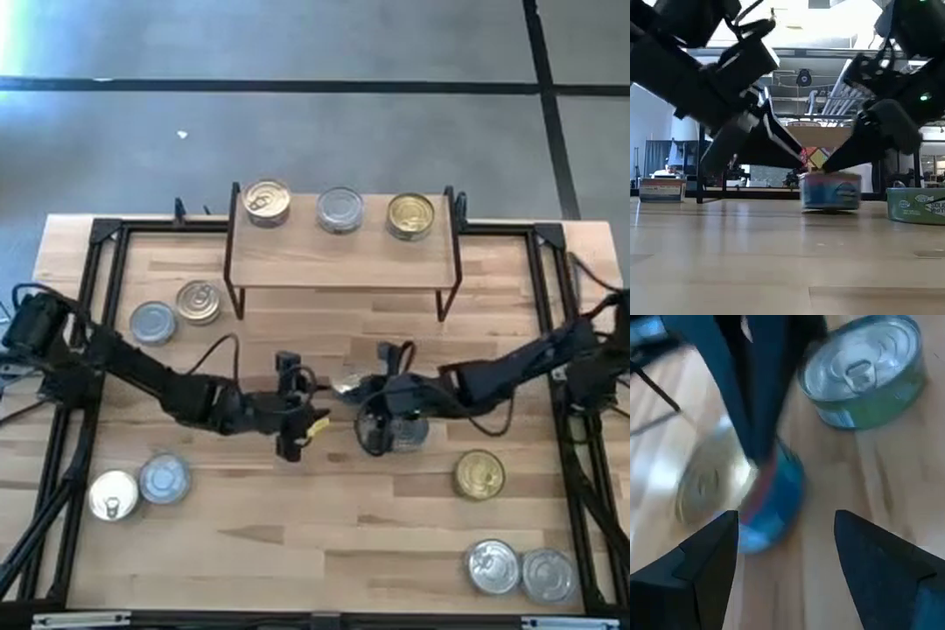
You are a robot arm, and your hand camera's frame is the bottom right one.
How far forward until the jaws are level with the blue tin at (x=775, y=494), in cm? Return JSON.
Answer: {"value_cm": 5.2}
